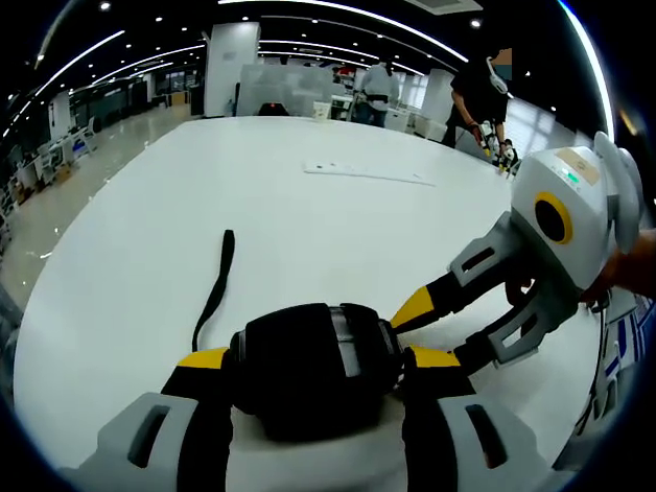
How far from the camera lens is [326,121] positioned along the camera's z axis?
83.5cm

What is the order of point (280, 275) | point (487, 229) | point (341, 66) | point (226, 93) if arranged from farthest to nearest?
point (341, 66), point (226, 93), point (487, 229), point (280, 275)

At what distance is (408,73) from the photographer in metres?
4.526

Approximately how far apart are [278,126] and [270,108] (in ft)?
0.937

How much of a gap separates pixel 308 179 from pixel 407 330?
0.304 m

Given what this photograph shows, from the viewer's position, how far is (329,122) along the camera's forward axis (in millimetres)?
825

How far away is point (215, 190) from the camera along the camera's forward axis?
1.013ft

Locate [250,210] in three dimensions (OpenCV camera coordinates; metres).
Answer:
(-0.104, -0.048, 0.281)

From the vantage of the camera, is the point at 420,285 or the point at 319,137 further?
the point at 319,137

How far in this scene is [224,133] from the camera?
22.44 inches

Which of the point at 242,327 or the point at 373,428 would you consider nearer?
the point at 373,428

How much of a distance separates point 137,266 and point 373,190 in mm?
379

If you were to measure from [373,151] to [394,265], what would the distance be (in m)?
0.443

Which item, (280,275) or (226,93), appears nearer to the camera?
(280,275)

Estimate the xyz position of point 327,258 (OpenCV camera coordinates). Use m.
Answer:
(-0.001, 0.013, 0.237)

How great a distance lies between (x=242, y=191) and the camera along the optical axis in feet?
1.029

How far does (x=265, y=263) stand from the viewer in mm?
218

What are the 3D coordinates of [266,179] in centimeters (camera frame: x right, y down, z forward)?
(-10.4, -11.4, 35.5)

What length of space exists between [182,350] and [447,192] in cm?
56.1

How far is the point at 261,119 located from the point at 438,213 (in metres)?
0.752

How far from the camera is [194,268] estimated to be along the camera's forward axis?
196mm

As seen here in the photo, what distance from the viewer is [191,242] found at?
220mm

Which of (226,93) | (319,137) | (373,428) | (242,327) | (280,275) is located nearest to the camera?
(373,428)
